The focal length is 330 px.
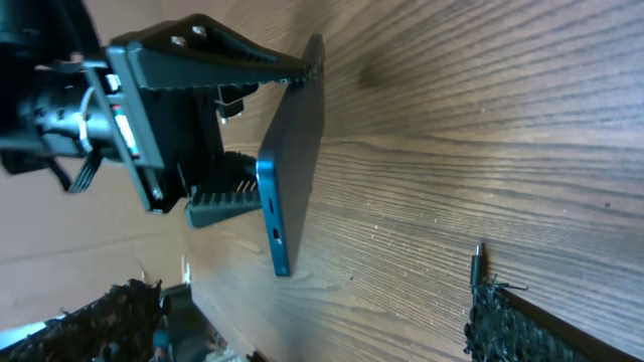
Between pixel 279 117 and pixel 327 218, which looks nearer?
pixel 279 117

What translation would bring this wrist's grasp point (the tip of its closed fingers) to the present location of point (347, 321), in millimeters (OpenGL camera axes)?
(31, -119, -258)

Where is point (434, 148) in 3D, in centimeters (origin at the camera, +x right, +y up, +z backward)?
(8.7, 2.3, -24.6)

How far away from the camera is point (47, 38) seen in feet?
0.619

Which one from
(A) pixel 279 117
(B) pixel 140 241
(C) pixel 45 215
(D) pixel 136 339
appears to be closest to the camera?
(D) pixel 136 339

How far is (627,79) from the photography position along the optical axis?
158 mm

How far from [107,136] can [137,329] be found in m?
0.138

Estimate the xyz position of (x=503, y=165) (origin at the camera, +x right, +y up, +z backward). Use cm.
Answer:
(11.8, 0.9, -20.8)

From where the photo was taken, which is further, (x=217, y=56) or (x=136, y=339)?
(x=217, y=56)

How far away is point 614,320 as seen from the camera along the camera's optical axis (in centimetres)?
17.3

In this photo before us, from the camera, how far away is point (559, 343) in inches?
2.48

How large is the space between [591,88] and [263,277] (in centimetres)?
45.2

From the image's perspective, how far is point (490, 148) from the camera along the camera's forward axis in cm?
21.3

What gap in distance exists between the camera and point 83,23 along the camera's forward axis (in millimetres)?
202

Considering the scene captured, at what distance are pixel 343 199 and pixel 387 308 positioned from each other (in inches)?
4.37

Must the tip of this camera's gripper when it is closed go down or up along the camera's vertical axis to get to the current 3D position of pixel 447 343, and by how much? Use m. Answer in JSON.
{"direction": "down", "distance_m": 0.095}

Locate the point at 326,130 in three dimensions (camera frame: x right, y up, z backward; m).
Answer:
(0.008, 0.051, -0.342)

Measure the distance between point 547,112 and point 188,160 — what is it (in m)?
0.218

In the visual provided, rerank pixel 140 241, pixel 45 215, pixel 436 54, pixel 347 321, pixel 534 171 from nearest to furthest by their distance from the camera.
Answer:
1. pixel 534 171
2. pixel 436 54
3. pixel 347 321
4. pixel 45 215
5. pixel 140 241

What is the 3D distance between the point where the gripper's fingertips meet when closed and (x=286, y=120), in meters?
0.084

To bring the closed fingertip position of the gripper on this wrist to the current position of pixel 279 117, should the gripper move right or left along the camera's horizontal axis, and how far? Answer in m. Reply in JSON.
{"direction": "left", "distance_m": 0.018}

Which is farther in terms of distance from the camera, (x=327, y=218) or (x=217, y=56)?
(x=327, y=218)

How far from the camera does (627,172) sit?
0.162m

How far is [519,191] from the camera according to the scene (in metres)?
0.203

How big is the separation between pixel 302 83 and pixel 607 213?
0.571 ft

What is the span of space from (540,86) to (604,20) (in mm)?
39

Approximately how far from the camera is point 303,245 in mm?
404
